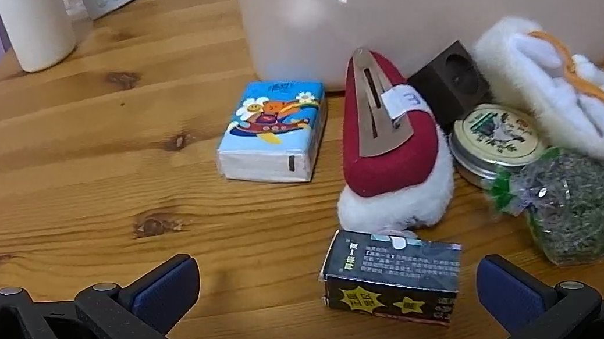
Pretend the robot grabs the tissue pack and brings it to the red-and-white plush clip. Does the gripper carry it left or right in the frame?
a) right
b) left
a)
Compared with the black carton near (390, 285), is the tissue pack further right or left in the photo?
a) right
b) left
b)
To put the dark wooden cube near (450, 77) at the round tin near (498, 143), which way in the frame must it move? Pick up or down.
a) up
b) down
b)
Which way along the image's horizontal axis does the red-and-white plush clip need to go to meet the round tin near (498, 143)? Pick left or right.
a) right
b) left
a)
